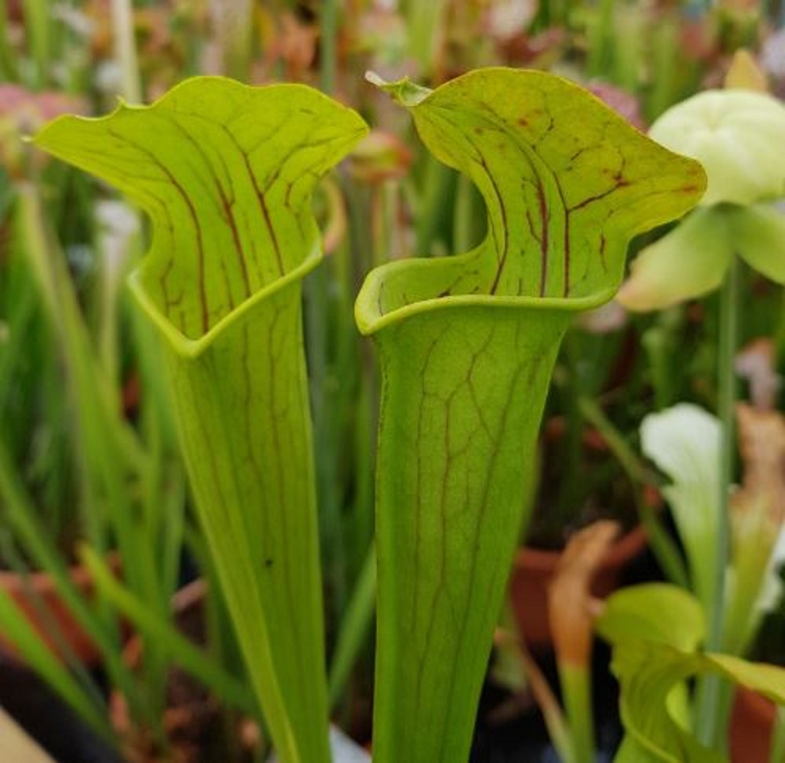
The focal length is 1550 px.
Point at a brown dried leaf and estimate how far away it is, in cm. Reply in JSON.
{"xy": [578, 592], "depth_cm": 71.5}
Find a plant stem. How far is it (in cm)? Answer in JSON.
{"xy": [723, 507], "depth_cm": 64.0}
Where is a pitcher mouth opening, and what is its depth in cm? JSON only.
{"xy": [228, 319], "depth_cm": 52.2}
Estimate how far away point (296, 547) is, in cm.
58.2
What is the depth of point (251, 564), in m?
0.57
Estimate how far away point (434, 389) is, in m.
0.51
